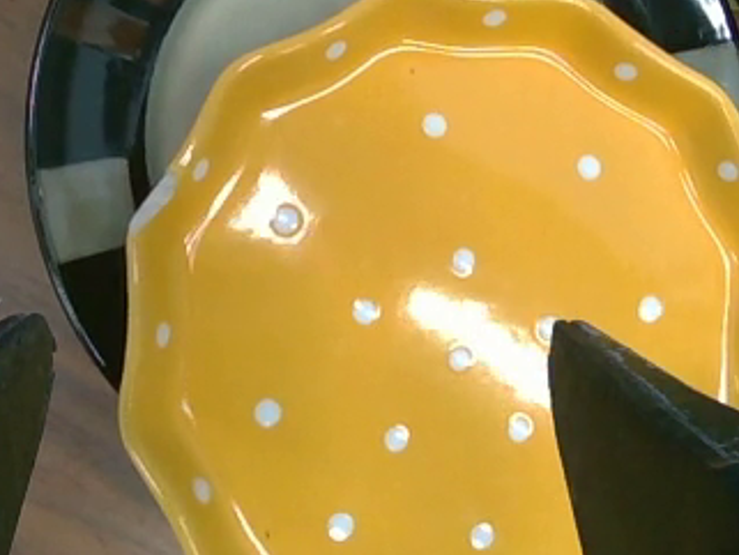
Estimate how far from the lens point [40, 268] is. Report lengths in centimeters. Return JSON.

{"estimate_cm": 29.2}

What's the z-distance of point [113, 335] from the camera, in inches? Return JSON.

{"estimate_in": 9.7}

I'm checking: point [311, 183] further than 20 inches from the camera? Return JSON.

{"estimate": false}

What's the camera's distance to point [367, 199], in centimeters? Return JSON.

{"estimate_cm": 25.7}

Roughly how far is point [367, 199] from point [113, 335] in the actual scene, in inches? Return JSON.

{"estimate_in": 3.1}

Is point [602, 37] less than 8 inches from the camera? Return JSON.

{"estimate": false}

